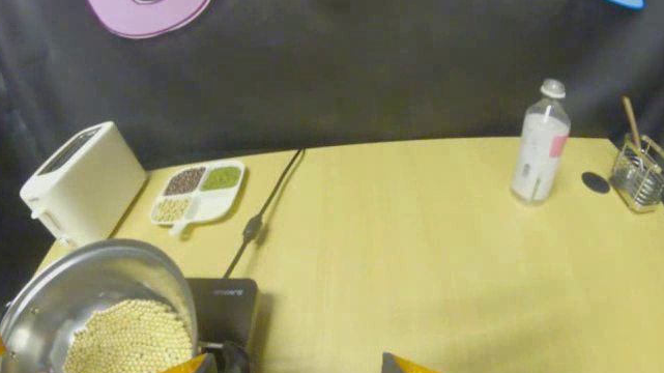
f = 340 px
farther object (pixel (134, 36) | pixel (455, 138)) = Pixel (455, 138).
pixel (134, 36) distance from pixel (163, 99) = 14.8 cm.
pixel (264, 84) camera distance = 51.4 cm.
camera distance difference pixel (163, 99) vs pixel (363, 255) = 12.8 cm.
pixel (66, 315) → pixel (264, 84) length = 47.2 cm.
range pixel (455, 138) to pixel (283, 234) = 37.2 cm.
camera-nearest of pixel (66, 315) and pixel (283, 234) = Pixel (66, 315).
